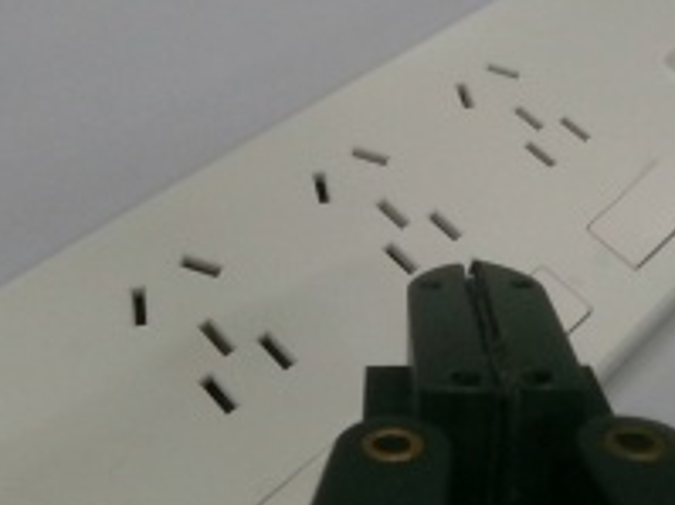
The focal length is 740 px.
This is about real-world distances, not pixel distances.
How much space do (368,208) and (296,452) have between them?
53 millimetres

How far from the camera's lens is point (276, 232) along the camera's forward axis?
0.148m

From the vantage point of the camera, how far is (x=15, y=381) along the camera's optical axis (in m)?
0.128

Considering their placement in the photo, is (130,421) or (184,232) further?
(184,232)

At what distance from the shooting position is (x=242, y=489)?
0.119m

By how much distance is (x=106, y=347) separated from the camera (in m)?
0.132

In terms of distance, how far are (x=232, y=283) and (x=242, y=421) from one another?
2.8cm

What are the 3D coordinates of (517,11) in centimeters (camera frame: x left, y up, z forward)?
(-4.7, 6.2, 19.0)

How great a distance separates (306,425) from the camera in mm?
126

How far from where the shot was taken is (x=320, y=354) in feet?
0.438

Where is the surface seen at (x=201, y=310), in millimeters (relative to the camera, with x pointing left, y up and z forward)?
(25, -11, 137)

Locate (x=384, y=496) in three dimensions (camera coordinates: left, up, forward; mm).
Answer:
(-4, -22, 65)

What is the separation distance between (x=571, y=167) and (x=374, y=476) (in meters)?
0.113

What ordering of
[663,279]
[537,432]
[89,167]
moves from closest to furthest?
[537,432], [663,279], [89,167]

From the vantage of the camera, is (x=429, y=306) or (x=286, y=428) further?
(x=286, y=428)

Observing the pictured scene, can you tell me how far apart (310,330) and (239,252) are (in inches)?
0.86

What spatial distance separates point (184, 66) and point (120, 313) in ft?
0.309

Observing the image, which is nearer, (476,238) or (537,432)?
(537,432)

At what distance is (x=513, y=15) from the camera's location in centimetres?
18.9

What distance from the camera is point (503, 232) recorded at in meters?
0.151

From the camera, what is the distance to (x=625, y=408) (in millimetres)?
156

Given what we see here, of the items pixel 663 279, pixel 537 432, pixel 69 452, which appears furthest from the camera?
pixel 663 279

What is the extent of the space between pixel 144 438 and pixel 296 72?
0.119 m
